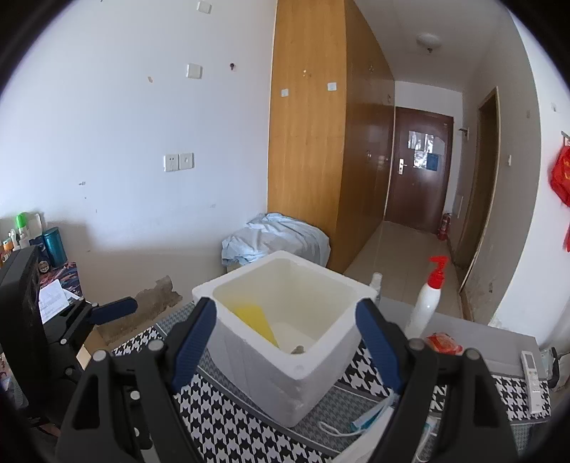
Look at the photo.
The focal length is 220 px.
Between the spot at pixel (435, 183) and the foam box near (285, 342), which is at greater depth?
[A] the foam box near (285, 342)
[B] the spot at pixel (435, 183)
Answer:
B
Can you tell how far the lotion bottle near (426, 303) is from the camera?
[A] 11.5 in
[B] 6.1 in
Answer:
A
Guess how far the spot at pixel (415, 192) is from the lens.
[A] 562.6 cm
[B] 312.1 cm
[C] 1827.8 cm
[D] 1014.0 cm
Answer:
B
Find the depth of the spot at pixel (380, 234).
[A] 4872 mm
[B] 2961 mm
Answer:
B
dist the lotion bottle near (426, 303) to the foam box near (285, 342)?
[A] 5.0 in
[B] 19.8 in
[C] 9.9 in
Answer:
C
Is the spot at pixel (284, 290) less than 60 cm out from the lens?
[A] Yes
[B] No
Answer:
A
